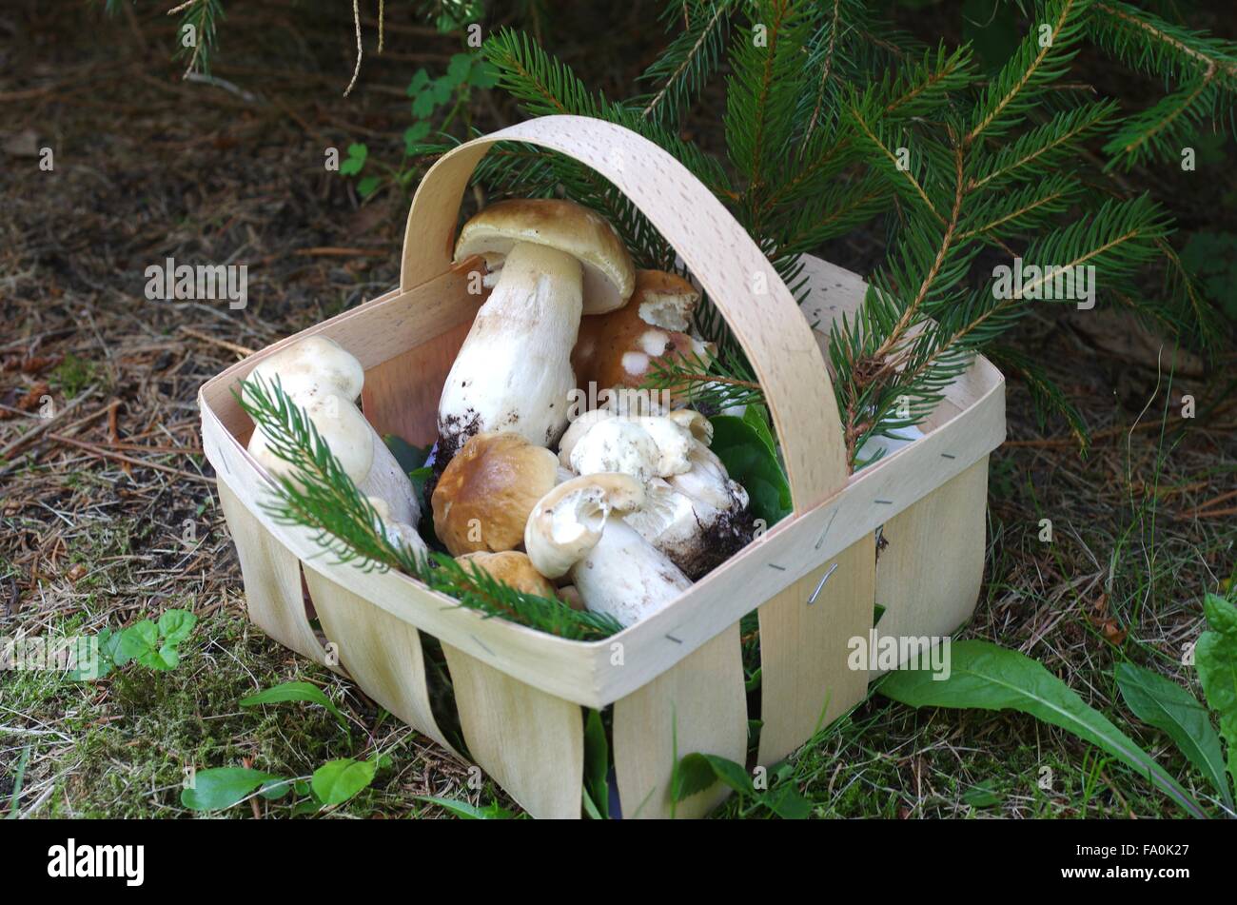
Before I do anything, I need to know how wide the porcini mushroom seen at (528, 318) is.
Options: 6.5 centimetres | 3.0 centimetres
6.5 centimetres
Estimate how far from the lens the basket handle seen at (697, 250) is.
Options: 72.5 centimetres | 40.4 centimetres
72.5 centimetres
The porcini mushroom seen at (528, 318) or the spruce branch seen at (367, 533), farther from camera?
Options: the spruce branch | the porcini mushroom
the porcini mushroom
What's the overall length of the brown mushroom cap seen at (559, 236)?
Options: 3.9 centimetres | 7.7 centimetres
7.7 centimetres
